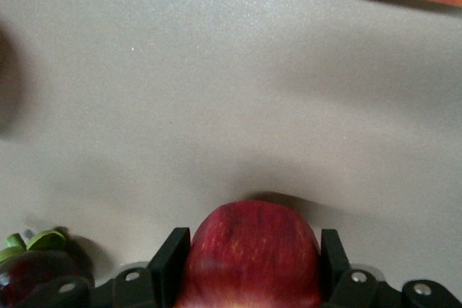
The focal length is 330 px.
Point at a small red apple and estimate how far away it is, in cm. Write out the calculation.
Location: (246, 267)
Edge pixels: (186, 265), (319, 265)
Span in the image = 319 - 186 = 133 px
Actual span ≈ 5.3 cm
Depth = focal length × actual span / span in the image = 330 × 5.3 / 133 = 13.2 cm
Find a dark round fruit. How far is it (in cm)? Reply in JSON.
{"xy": [25, 276], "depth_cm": 18.5}
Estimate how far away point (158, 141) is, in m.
0.182
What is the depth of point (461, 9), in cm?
13.3
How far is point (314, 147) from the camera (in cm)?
16.4
